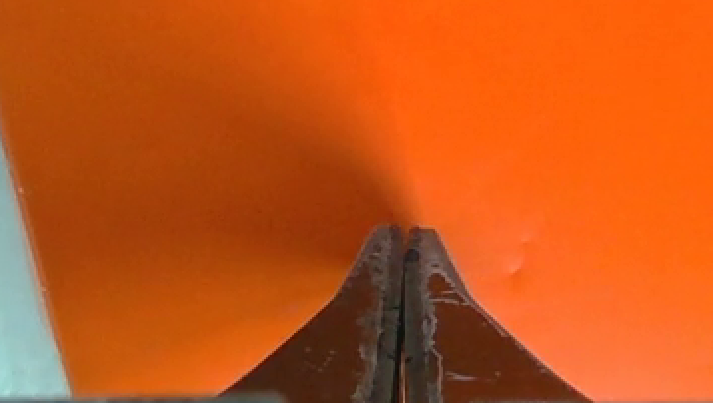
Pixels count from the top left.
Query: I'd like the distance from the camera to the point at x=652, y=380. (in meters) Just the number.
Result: 0.167
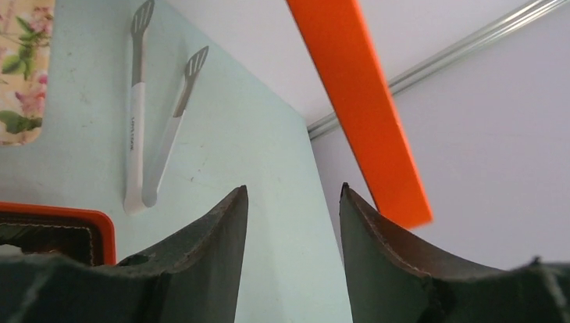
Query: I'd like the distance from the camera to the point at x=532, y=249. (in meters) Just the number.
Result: 0.526
